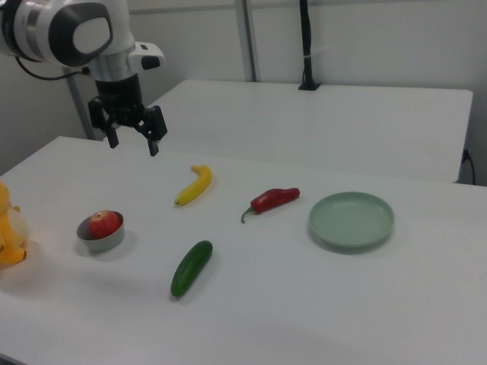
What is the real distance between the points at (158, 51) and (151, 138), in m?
0.162
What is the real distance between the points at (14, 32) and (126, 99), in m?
0.207
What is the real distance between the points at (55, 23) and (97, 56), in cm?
11.6
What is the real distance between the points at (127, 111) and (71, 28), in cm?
22.0
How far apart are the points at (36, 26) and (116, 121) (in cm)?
25.4
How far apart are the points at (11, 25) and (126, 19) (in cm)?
17.3
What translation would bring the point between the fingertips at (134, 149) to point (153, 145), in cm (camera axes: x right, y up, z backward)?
4.5, 0.5, 3.6
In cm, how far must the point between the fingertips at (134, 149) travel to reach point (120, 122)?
6.9
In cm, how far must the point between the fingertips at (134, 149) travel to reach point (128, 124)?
6.9
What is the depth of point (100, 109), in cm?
88.7
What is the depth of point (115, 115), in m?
0.861
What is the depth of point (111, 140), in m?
0.922
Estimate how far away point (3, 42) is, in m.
0.697
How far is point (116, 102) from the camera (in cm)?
81.8
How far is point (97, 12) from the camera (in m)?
0.688
